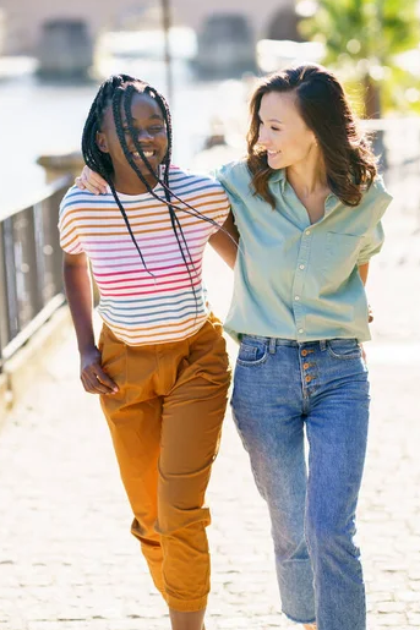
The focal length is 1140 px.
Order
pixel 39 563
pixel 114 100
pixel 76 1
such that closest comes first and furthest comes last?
pixel 114 100 < pixel 39 563 < pixel 76 1

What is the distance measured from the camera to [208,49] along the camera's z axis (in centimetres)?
6201

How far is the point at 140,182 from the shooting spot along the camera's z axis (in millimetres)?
2944

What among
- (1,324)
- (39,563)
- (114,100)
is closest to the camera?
(114,100)

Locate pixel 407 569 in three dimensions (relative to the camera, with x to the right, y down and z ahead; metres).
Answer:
(0.69, 0.89, 3.96)

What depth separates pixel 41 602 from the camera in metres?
3.81

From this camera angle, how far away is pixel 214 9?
194ft

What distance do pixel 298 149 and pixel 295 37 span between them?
5972 centimetres

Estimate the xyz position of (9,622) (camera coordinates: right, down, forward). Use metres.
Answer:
(-0.65, 0.99, 3.67)

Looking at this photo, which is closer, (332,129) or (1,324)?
(332,129)

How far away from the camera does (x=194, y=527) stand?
2.92m

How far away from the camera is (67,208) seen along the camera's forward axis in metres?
2.92

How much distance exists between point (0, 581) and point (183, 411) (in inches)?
57.4

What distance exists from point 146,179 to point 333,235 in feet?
1.65

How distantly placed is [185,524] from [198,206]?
82 centimetres

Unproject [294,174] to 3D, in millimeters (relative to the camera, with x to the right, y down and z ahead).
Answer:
(221, -368, 2968)

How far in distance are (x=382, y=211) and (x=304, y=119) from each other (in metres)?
0.32

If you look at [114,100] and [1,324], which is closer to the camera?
[114,100]

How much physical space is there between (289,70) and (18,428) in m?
3.46

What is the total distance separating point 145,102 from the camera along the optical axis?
2869mm

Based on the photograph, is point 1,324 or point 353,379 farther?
point 1,324

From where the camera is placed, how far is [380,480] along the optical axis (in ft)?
16.1

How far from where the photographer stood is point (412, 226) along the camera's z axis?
12043mm
